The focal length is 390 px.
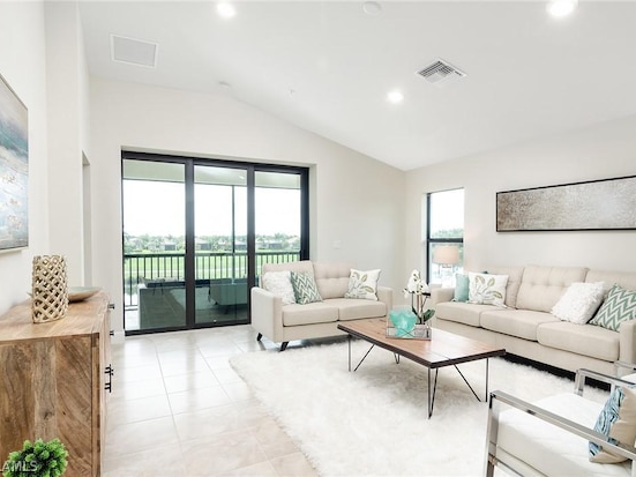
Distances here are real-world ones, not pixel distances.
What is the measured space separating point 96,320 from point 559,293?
13.1ft

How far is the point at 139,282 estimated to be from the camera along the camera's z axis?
205 inches

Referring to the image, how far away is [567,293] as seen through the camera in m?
3.65

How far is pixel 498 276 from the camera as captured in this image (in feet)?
14.3

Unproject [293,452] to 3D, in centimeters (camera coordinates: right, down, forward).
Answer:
(-14, 125, 230)

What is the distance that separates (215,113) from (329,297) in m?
2.88

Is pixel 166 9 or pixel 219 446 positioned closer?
pixel 219 446

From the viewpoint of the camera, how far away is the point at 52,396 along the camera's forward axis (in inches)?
58.9

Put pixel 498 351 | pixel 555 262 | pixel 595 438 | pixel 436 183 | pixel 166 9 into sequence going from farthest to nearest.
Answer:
pixel 436 183 > pixel 555 262 > pixel 166 9 > pixel 498 351 > pixel 595 438

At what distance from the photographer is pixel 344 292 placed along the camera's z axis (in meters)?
5.05

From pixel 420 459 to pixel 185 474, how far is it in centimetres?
129

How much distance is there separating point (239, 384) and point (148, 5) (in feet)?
11.0

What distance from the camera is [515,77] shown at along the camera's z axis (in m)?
3.36

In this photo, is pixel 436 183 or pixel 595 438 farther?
pixel 436 183

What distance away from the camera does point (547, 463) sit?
1.51 meters

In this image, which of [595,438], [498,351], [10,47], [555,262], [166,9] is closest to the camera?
[595,438]

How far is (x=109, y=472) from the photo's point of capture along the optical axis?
2.13 meters

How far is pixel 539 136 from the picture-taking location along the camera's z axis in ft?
14.0

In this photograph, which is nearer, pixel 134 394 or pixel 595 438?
pixel 595 438

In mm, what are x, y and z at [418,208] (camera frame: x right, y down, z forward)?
(1606, -479, 6171)

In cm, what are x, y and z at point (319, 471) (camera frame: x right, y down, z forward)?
(1, 124, 208)

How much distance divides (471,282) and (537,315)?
85cm

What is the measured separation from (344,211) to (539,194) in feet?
9.00
